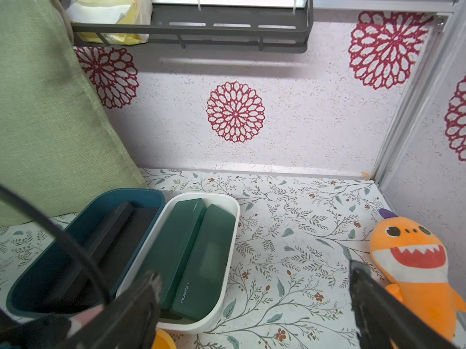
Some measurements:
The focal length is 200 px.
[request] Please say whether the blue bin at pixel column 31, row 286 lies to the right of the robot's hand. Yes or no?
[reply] no
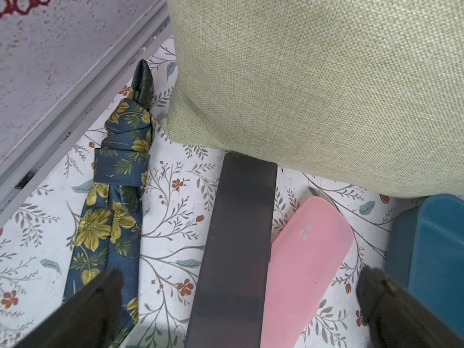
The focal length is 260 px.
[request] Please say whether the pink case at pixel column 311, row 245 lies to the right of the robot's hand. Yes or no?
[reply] yes
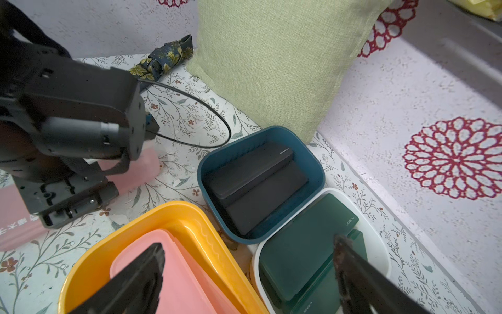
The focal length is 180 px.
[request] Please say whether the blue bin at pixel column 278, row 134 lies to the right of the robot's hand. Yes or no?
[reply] yes
